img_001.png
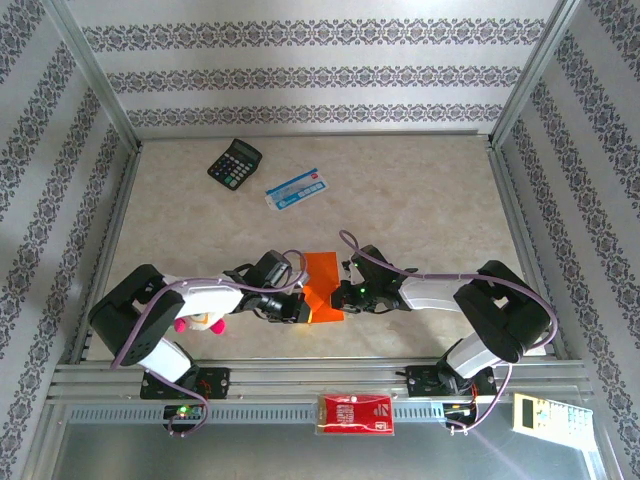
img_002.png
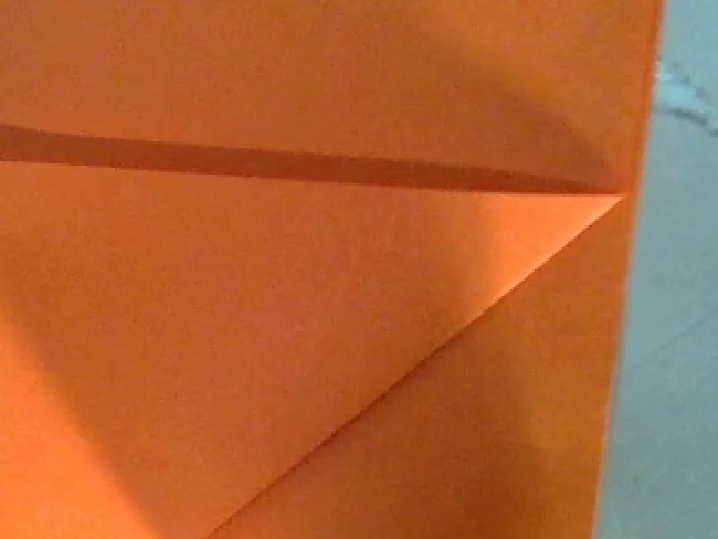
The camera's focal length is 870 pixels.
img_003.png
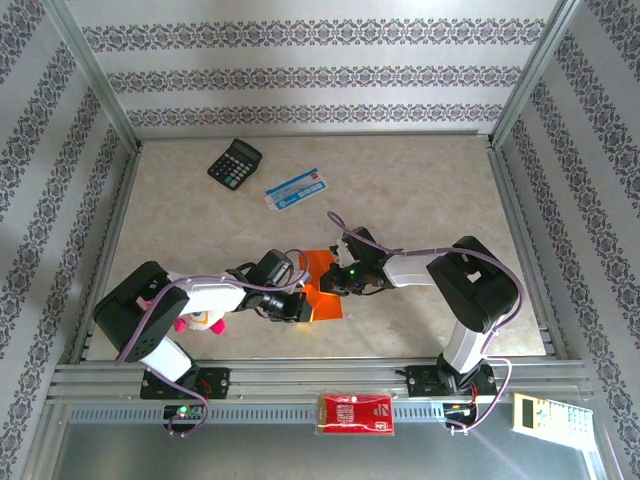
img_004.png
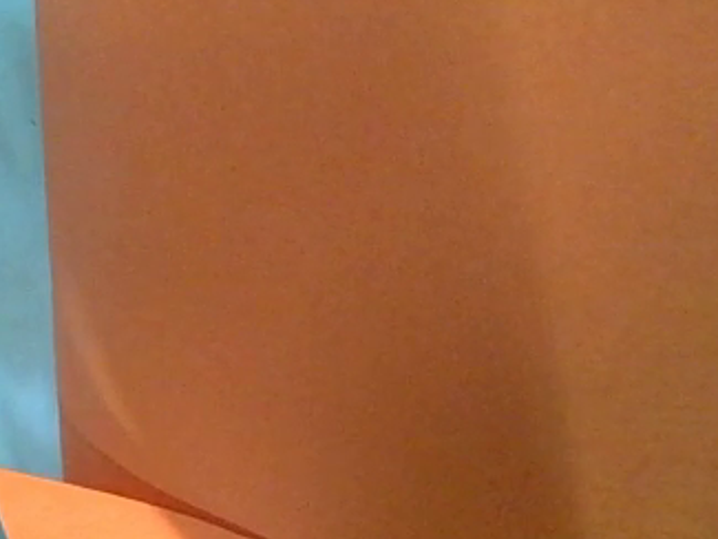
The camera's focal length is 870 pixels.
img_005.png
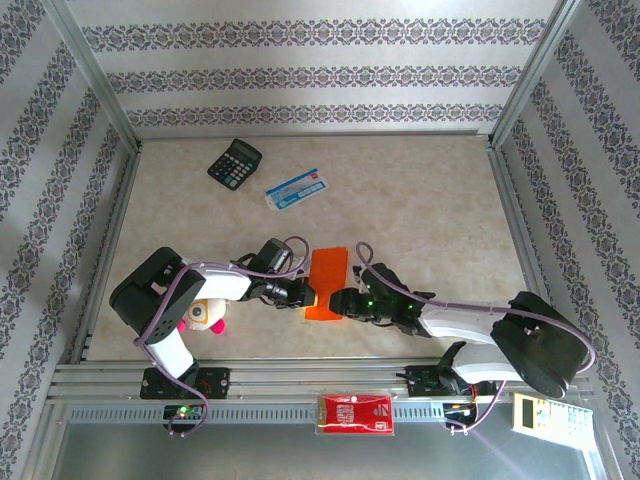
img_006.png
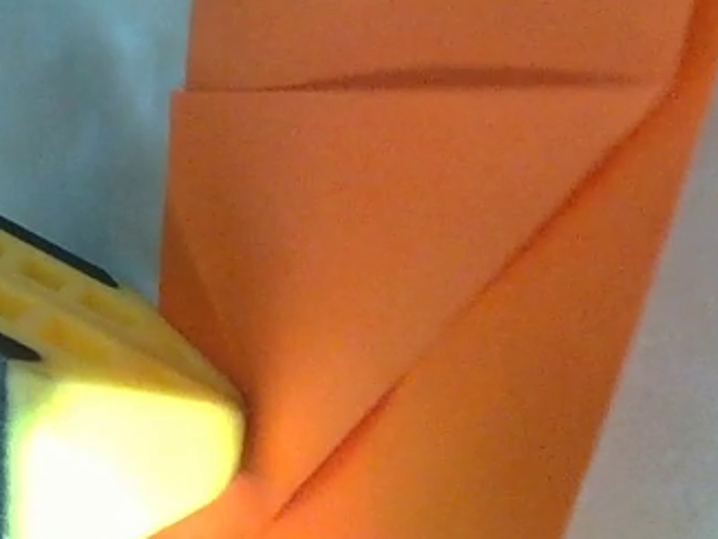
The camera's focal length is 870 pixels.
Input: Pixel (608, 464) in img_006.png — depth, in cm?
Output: 9.7 cm
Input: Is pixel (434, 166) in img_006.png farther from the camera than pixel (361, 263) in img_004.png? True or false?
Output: true
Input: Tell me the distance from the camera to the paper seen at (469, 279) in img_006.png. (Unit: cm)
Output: 10.9 cm
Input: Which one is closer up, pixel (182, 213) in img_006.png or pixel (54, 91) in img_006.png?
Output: pixel (182, 213) in img_006.png
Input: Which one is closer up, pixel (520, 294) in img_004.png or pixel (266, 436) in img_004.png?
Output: pixel (520, 294) in img_004.png
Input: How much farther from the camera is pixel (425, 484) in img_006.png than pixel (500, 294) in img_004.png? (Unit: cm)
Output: 4.9 cm
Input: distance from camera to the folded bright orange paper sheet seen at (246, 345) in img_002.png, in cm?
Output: 8.3 cm
